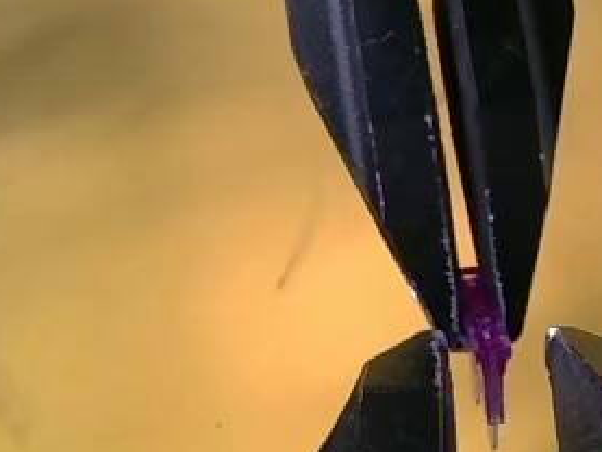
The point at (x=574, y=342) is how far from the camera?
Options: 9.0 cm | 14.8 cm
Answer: 9.0 cm
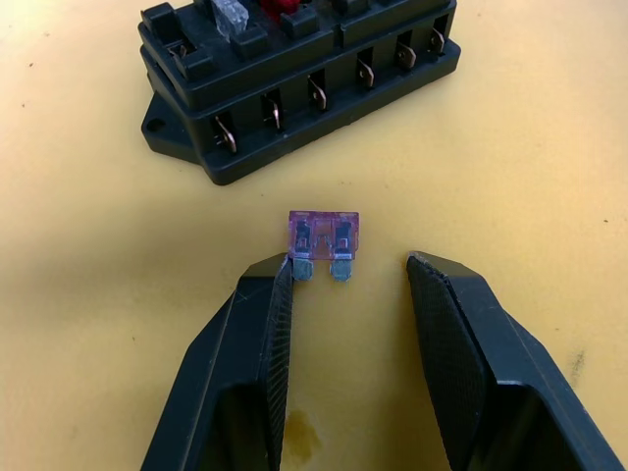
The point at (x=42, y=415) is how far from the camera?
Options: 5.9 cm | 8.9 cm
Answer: 8.9 cm
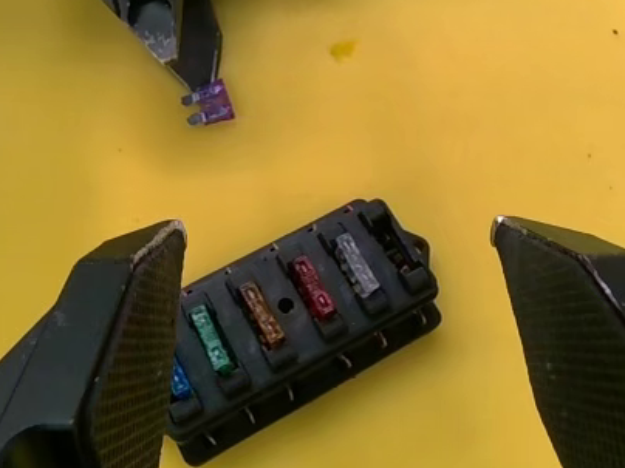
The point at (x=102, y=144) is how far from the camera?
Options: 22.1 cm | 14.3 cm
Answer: 22.1 cm
